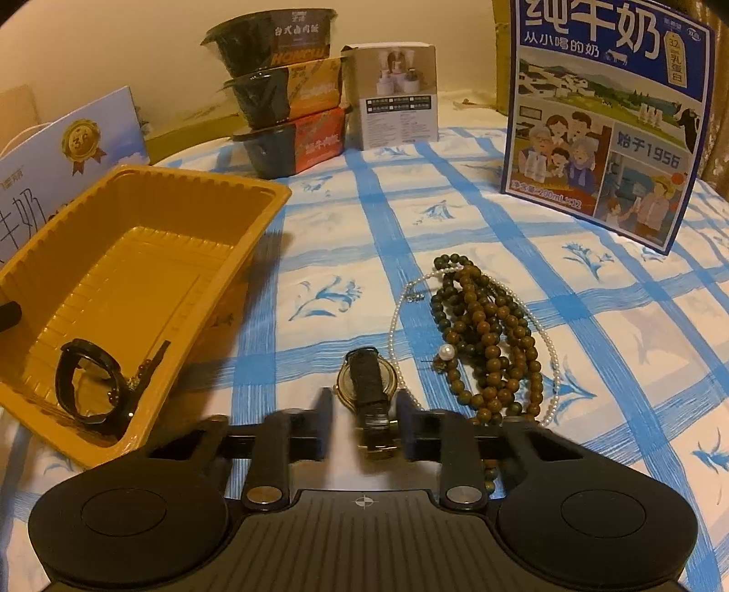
[request] Distance, pixel [374, 317] to pixel [568, 410], in inches?
[reply] Measured point to point, pixel [374, 317] and pixel [568, 410] are 5.7 inches apart.
[request] Where along the depth axis is pixel [592, 253], counting from the camera, in inches?
[reply] Pixel [592, 253] is at a depth of 10.8 inches.
[request] does pixel [564, 179] sit closer to the lens than pixel [568, 410] does
Answer yes or no.
[reply] No
